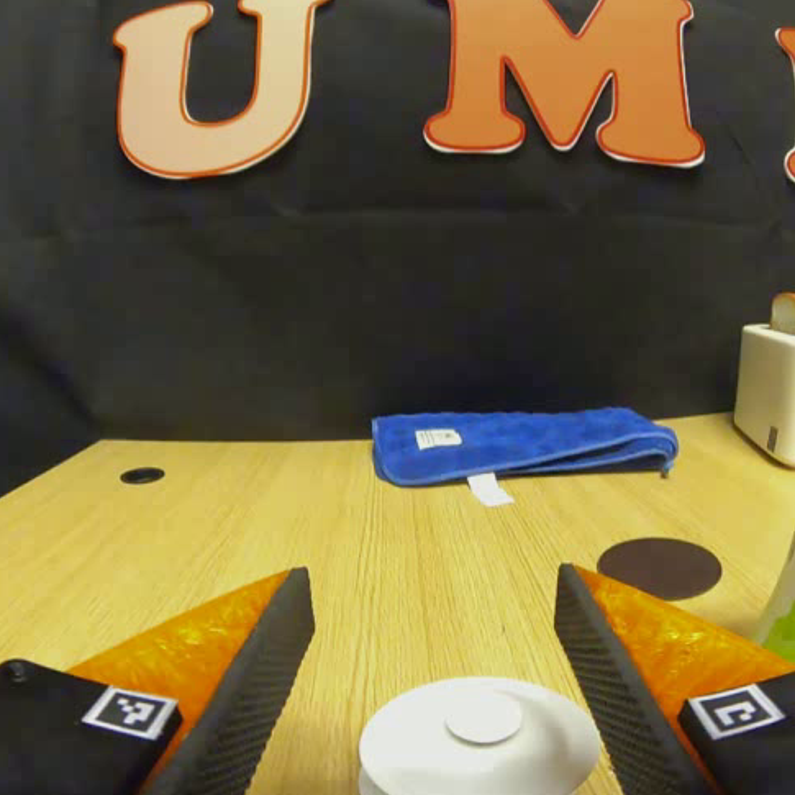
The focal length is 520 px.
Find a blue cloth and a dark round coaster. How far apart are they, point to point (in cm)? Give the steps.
Blue cloth: at (599, 440), depth: about 57.3 cm
Dark round coaster: at (664, 566), depth: about 34.8 cm
Difference in the image plane: about 7.7 cm
Depth difference = 57.3 - 34.8 = 22.5 cm
Straight-line distance = sqrt(difference in the image plane^2 + depth difference^2) = sqrt(7.7^2 + 22.5^2) = 23.8 cm
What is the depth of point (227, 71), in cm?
53.8
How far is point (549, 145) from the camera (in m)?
0.586
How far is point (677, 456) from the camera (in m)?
0.584
